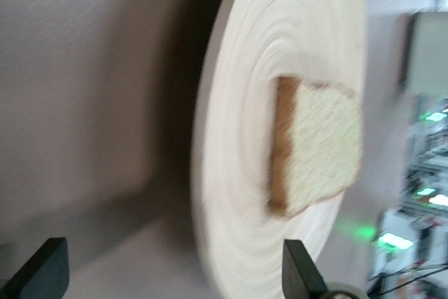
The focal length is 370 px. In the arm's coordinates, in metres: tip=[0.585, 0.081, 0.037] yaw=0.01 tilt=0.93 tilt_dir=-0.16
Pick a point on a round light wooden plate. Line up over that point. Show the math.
Round light wooden plate: pixel (292, 18)
Where the gripper would land: (113, 233)
Offset right in the picture ≈ 0.177 m
Offset up in the picture ≈ 0.113 m
Picture right, in the arm's axes = (cos(yaw), sin(yaw)) = (cos(0.01), sin(0.01)) = (1.000, 0.010)
Picture up, in the arm's axes = (-sin(yaw), cos(yaw)) = (-0.010, 1.000)
Move = offset right * picture right + offset up * picture up = 0.177 * (1.000, 0.010) + 0.113 * (-0.010, 1.000) = (0.176, 0.115) m
Goal = tip + move = (0.585, 0.081) + (0.176, 0.115) = (0.761, 0.196) m
Length of the move = sqrt(0.176^2 + 0.115^2) = 0.210 m
Lined up to begin with (within 0.02 m)? 0.210 >= 0.02, so no
